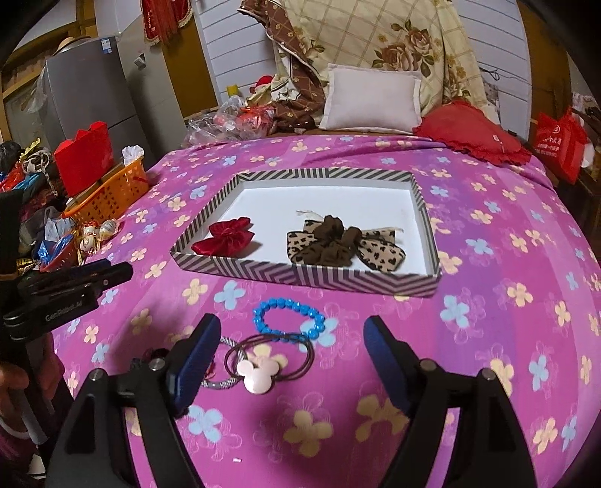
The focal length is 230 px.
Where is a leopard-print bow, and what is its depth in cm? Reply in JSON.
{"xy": [324, 243], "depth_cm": 24.8}
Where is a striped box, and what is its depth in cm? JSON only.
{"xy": [320, 277], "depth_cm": 22.5}
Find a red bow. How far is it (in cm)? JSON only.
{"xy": [230, 238], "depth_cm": 29.7}
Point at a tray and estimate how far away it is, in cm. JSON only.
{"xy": [368, 199], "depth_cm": 34.1}
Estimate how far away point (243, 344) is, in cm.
19.8
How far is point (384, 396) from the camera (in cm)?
15.0
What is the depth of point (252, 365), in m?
0.182
